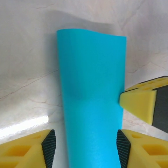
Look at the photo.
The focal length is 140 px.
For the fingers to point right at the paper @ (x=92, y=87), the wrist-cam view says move up.
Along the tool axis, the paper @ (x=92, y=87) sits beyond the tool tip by 0.05 metres.
